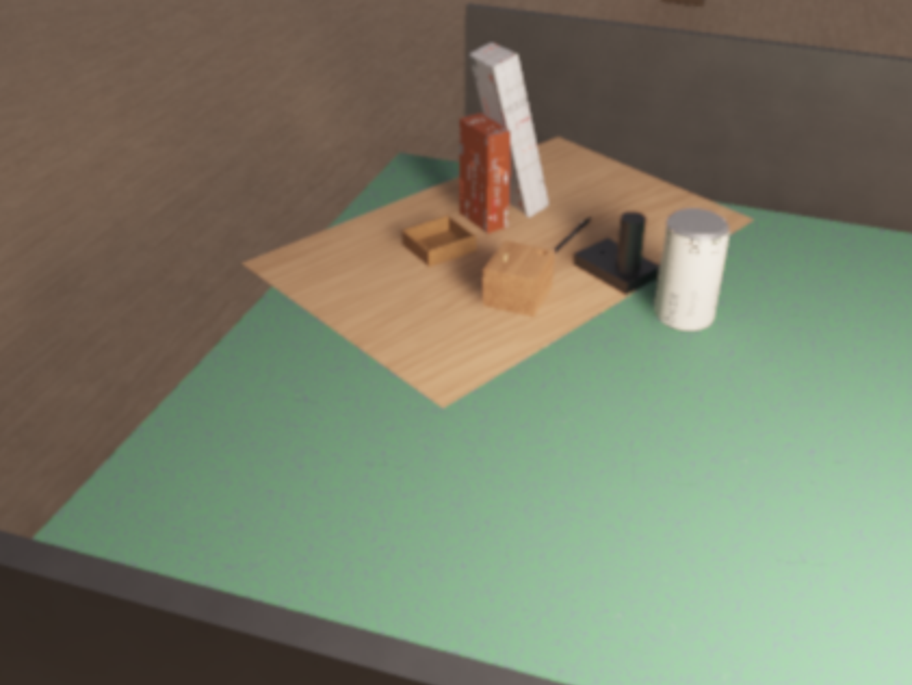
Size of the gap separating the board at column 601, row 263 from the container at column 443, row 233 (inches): 4.8
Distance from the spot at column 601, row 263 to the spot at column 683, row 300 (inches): 5.4
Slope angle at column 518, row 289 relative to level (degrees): 89
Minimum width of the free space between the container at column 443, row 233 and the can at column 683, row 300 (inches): 9.3
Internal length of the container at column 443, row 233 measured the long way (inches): 2.5
